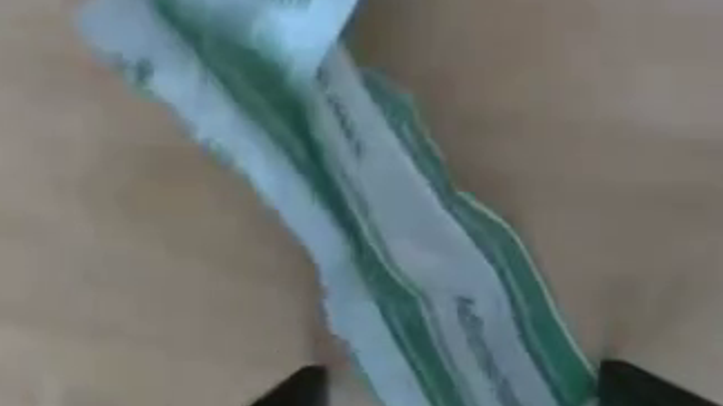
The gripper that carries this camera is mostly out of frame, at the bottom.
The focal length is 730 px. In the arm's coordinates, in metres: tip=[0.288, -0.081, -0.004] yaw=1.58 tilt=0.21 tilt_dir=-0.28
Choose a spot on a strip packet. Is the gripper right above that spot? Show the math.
Strip packet: pixel (431, 308)
Spot straight below the gripper: (458, 387)
Offset right in the image ≈ -0.005 m
Offset up in the image ≈ 0.014 m
Image right, in the arm's axes = (cos(yaw), sin(yaw)) = (cos(1.58), sin(1.58)) = (-0.009, 1.000)
Image up, in the arm's axes = (-sin(yaw), cos(yaw)) = (-1.000, -0.009)
Move = offset right × image right + offset up × image up = -0.005 × (-0.009, 1.000) + 0.014 × (-1.000, -0.009) = (-0.014, -0.005) m
New position = tip + move = (0.288, -0.081) + (-0.014, -0.005) = (0.274, -0.086) m
Distance to move = √((-0.014)² + (-0.005)²) = 0.015 m
Lined up (within 0.02 m)? 0.015 < 0.02, so yes
